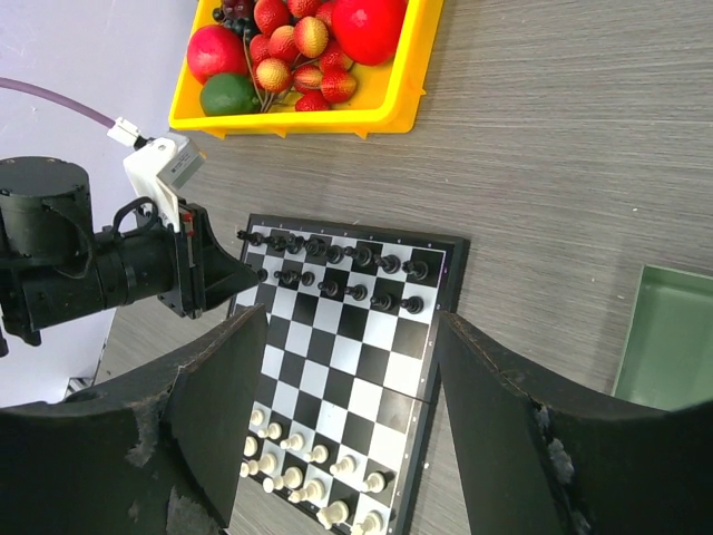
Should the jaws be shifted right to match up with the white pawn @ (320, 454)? no
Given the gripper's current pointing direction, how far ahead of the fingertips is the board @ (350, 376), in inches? 4.0in
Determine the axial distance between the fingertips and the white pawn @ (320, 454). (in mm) 45mm
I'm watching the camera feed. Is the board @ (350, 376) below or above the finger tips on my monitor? below
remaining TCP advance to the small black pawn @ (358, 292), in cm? 16.4cm
